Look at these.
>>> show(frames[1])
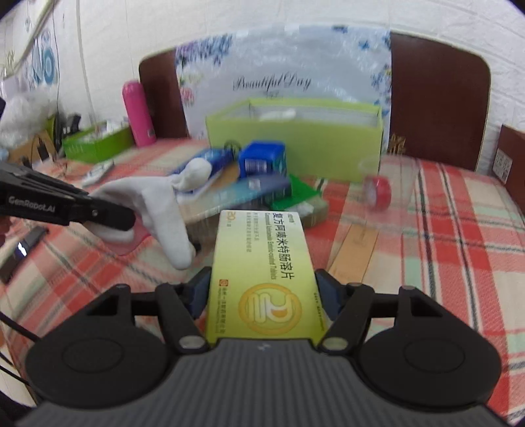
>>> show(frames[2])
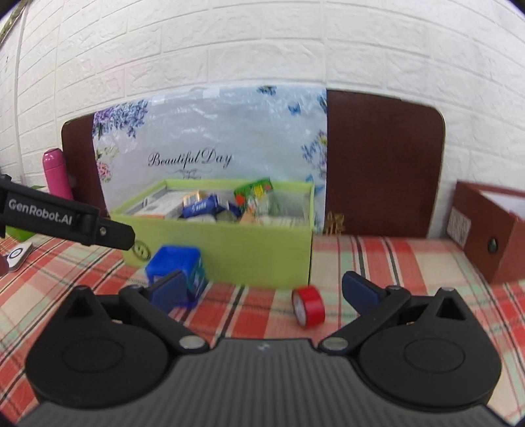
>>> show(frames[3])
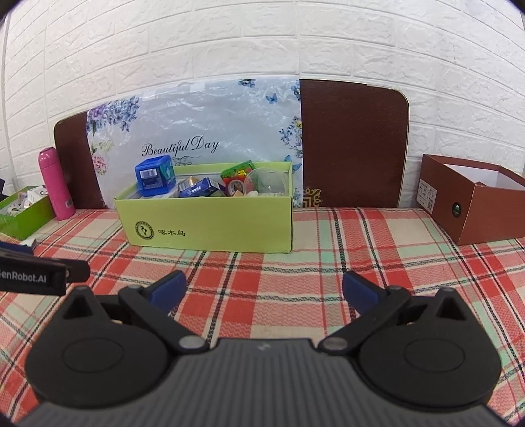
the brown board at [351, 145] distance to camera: 42.5 cm
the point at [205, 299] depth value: 27.8 cm
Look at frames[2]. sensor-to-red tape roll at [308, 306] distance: 22.1 cm
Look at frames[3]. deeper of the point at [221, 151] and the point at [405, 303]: the point at [221, 151]
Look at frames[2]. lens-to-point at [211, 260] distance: 29.1 cm
